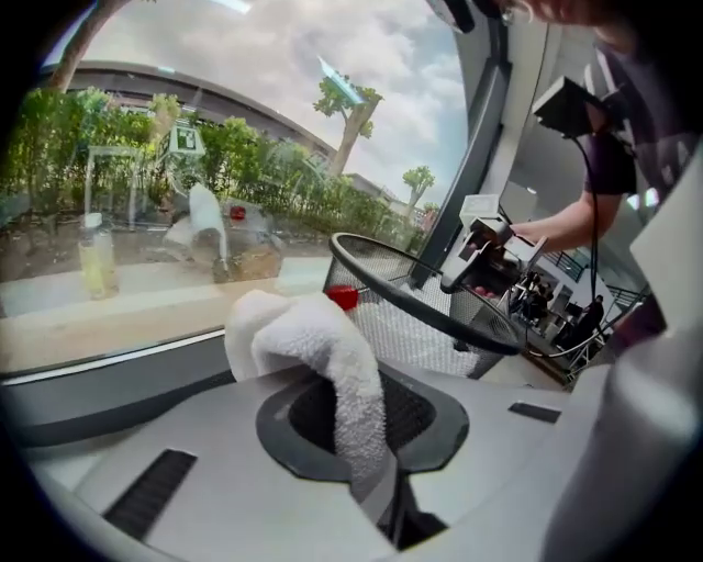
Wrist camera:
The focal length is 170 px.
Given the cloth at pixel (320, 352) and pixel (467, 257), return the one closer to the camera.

The cloth at pixel (320, 352).

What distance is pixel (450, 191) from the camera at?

About 858 millimetres.

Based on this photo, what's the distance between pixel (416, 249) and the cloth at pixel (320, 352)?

About 1017 millimetres.

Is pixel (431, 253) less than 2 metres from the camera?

Yes.

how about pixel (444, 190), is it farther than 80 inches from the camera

No.

